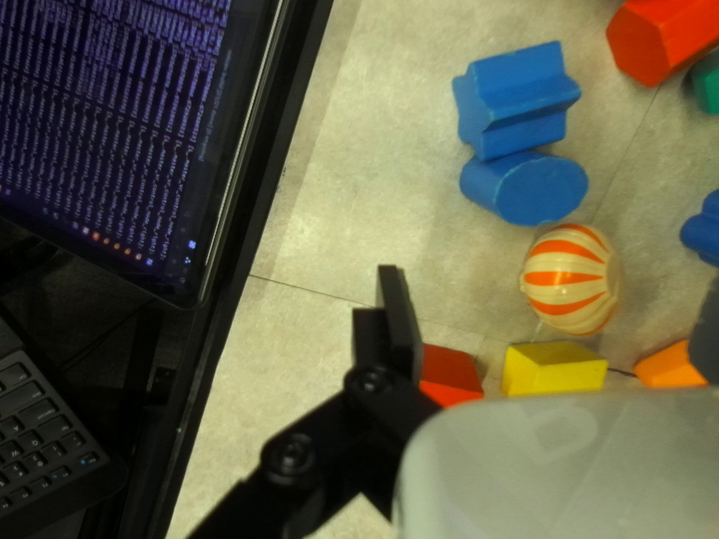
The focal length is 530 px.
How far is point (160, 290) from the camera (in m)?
0.252
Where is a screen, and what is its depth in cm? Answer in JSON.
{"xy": [63, 130], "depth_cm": 25.3}
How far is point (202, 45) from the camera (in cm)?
22.2
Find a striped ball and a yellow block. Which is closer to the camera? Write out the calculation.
Striped ball: at (568, 279), depth ≈ 25.1 cm
Yellow block: at (554, 369), depth ≈ 28.0 cm
Compare the depths: 25.1 < 28.0
Closer to the camera: striped ball
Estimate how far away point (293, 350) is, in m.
0.289
